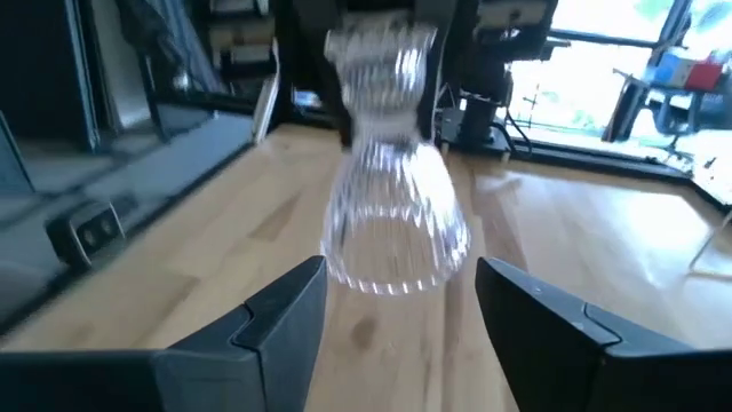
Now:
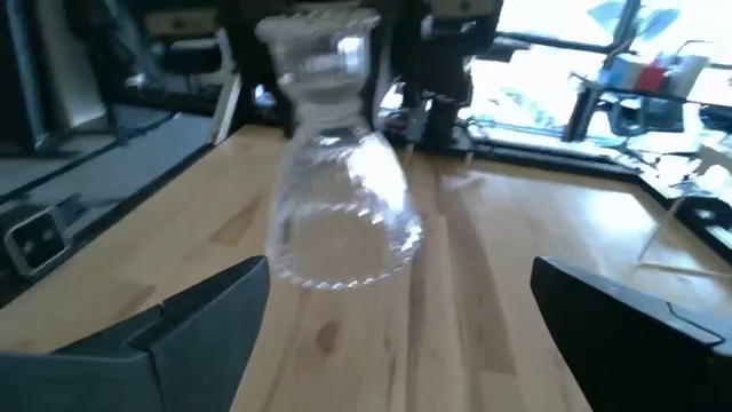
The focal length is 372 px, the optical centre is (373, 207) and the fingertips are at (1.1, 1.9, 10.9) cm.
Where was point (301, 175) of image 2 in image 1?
[358, 183]
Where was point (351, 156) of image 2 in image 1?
[405, 166]
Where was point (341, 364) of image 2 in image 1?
[377, 360]
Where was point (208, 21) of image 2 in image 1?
[266, 33]
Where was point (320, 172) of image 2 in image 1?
[376, 180]
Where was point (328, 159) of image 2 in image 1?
[383, 169]
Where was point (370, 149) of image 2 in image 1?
[423, 159]
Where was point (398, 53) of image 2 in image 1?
[446, 61]
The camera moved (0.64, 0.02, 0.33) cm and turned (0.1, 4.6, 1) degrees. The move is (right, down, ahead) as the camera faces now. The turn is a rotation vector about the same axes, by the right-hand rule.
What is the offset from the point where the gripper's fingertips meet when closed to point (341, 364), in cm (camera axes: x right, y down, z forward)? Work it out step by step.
Match in image 1: (377, 360)
Lens distortion: small
Corrected for the turn = (377, 360) rotated by (-0.1, -4.6, -1) degrees = (350, 361)
Parallax in x = 350 - 341 = 9 px, too small to triangulate
Depth ≈ 27.4 cm
Right of the camera = (x - centre x) * depth / focal length = (341 - 373) * 27.4 / 372 = -2.4 cm
Down from the camera = (y - centre y) * depth / focal length = (364 - 207) * 27.4 / 372 = 11.6 cm
From the fingertips = (right, down, depth) - fingertips = (-2.4, 11.6, 27.4) - (1.1, 1.9, 10.9) = (-3.5, 9.7, 16.5) cm
Would the fingertips close on that exact spot? no
